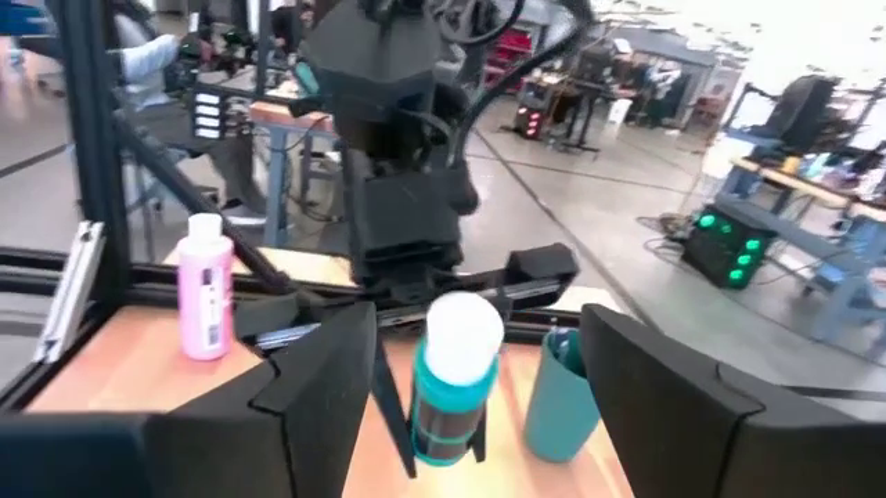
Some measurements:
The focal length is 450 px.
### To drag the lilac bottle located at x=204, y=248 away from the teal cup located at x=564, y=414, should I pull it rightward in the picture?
no

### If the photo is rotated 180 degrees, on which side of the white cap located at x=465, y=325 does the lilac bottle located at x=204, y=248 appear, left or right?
right

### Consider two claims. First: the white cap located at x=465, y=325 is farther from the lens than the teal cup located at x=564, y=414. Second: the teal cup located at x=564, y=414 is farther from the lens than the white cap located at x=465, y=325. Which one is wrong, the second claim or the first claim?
the first claim

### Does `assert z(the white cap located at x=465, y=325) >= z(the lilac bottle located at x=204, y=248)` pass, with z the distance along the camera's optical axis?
no

